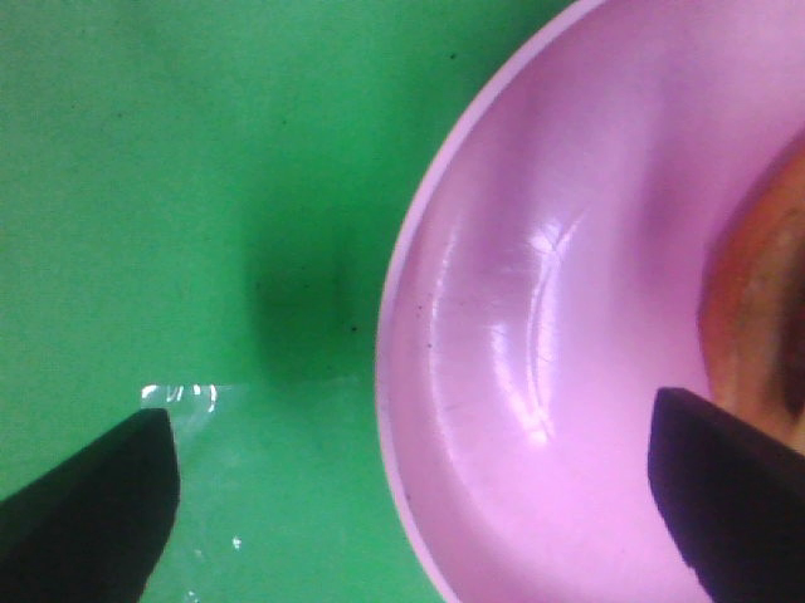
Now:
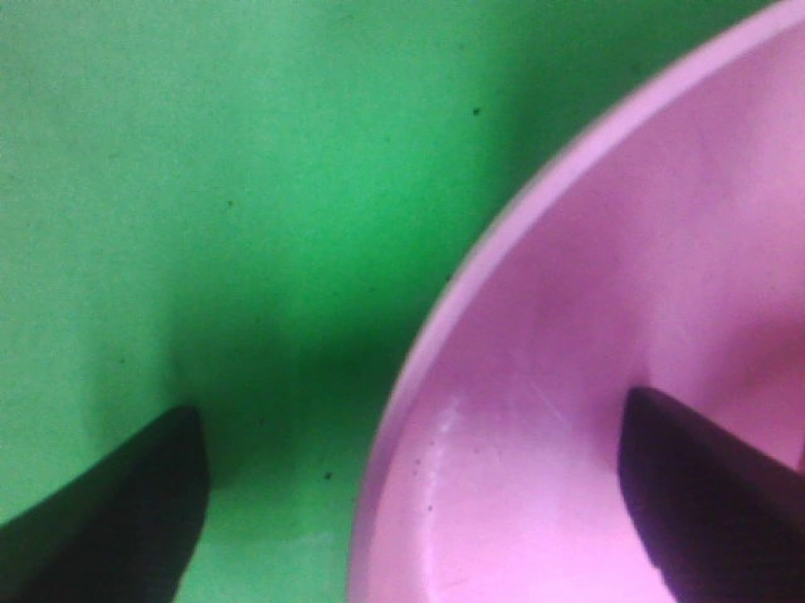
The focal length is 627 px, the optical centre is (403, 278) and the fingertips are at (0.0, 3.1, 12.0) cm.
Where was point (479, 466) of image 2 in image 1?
[464, 316]
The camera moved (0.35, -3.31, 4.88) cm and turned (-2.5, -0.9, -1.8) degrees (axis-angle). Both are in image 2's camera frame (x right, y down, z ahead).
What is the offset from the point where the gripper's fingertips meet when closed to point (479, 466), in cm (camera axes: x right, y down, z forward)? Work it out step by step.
Match in image 1: (464, 316)
Lens distortion: small
Corrected for the turn = (464, 316) rotated by (2.5, 0.9, 1.8) degrees = (473, 291)
Parallax in y = 291 − 466 = -175 px
Pixels from centre = 291 − 278 = 13 px
Depth = (focal length × move down − pixels from centre × move ahead) ÷ parallax = (627 × (-3.31) − 13 × 4.88) ÷ (-175) = (-2075.37 − 63.44) ÷ (-175) = -2138.81 ÷ (-175) = 12.2 cm
Right of the camera = (x − centre x) × depth ÷ focal length = (479 − 403) × 12.2 ÷ 627 = 1.5 cm
Down from the camera = (y − centre y) × depth ÷ focal length = (466 − 278) × 12.2 ÷ 627 = 3.7 cm
Offset = (right, down, depth) − fingertips = (1.5, 3.7, 12.2) − (0.0, 3.1, 12.0) = (1.5, 0.6, 0.2) cm
Between the fingers? yes
